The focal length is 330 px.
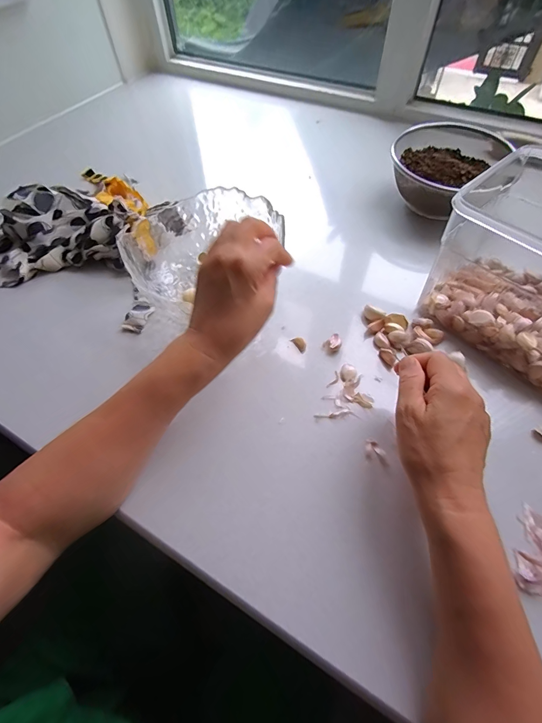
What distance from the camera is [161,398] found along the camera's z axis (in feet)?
0.952

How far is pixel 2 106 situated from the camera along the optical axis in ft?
2.250

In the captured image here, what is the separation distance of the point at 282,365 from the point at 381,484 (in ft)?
0.537

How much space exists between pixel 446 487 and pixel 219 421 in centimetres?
21.6

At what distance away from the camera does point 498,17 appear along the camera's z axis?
1052mm

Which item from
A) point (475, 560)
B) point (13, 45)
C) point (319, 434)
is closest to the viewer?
point (475, 560)

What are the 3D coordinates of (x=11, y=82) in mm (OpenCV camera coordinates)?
(-513, -551, 674)

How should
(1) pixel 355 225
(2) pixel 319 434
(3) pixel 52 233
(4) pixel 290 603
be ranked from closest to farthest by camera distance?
(4) pixel 290 603 < (2) pixel 319 434 < (3) pixel 52 233 < (1) pixel 355 225

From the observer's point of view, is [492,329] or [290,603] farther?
[492,329]

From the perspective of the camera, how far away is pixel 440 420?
0.830ft

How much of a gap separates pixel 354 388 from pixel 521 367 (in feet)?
0.606

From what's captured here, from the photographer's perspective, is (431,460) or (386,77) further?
(386,77)

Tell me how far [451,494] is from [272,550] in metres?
0.156

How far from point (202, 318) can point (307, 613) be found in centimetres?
26.1

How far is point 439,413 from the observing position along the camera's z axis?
25.5cm

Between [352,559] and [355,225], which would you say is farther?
[355,225]

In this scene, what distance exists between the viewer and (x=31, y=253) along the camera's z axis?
1.600ft

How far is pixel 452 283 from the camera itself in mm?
427

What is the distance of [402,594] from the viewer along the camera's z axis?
27.0 centimetres

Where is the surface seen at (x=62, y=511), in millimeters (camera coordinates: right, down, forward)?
(-170, 123, 271)

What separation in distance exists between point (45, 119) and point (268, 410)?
86.5 cm

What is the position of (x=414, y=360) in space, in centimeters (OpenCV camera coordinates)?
(12.9, 0.0, 30.0)

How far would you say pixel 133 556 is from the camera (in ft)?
1.428
